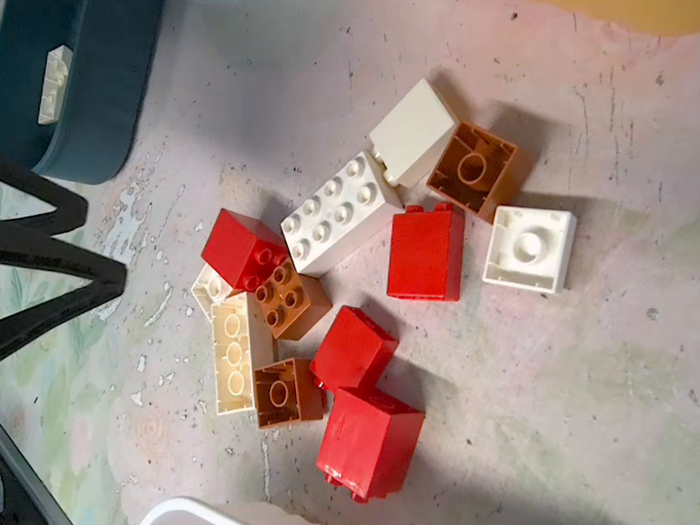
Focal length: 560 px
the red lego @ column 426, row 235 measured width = 3.4 centimeters.
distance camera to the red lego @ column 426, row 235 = 26.6 centimeters.
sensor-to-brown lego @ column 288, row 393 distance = 30.0 centimeters.
